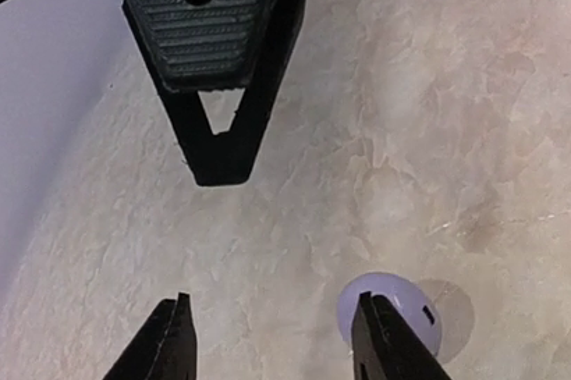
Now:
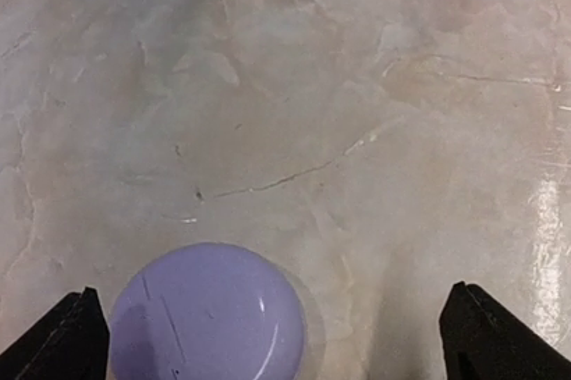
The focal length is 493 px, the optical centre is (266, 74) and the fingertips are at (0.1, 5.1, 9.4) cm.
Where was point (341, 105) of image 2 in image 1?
[433, 264]
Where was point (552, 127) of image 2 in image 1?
out of view
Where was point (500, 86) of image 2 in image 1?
[544, 222]
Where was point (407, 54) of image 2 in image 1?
[476, 212]
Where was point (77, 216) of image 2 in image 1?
[286, 363]
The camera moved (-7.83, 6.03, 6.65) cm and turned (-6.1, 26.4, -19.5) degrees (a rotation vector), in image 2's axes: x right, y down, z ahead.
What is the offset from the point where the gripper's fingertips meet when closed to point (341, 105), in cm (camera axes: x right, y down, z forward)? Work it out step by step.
Match in image 1: (433, 264)
Lens distortion: noticeable, but triangulation still works here
Corrected for the turn = (433, 264) rotated by (6.1, -26.4, 19.5) degrees = (142, 208)
Shift in x = 142 - 341 = -199 px
Pixels from centre = 142 - 266 = -124 px
Depth = (focal length * move right - pixels from centre * move ahead) / shift = (493 * (-7.83) - (-124) * 6.65) / (-199) = (-3860.19 - (-824.6)) / (-199) = -3035.59 / (-199) = 15.3 cm
Right of the camera = (x - centre x) * depth / focal length = (341 - 266) * 15.3 / 493 = 2.3 cm
Down from the camera = (y - centre y) * depth / focal length = (105 - 74) * 15.3 / 493 = 1.0 cm
From the fingertips = (right, down, depth) - fingertips = (2.3, 1.0, 15.3) - (0.1, 5.1, 9.4) = (2.2, -4.1, 5.9) cm
Would closing now pinch that exact spot? no
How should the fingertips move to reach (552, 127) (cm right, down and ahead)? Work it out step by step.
Match in image 1: out of view, so can't triangulate
Depth ~ 14.3 cm
Right of the camera ~ 9.4 cm
Down from the camera ~ 1.7 cm
From the fingertips = (right, down, depth) - fingertips = (9.4, 1.7, 14.3) - (0.1, 5.1, 9.4) = (9.3, -3.4, 4.9) cm
Would closing now pinch that exact spot? no
